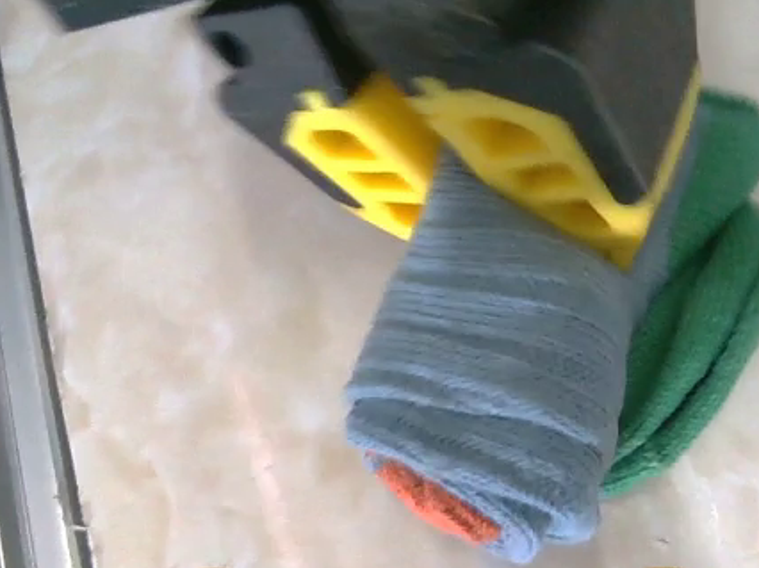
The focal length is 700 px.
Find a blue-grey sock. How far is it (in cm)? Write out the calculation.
Position in the image: (487, 387)
Edges: (378, 316), (624, 383)
Span in the image = √((624 - 378)² + (383 - 316)²) = 255 px
True span ≈ 4.2 cm
Distance from the camera = focal length · true span / span in the image = 700 · 4.2 / 255 = 11.5 cm
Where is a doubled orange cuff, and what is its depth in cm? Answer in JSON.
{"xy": [442, 511], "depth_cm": 12.3}
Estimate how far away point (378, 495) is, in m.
0.157
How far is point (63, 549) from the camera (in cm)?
16.4
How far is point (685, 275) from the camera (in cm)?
14.9
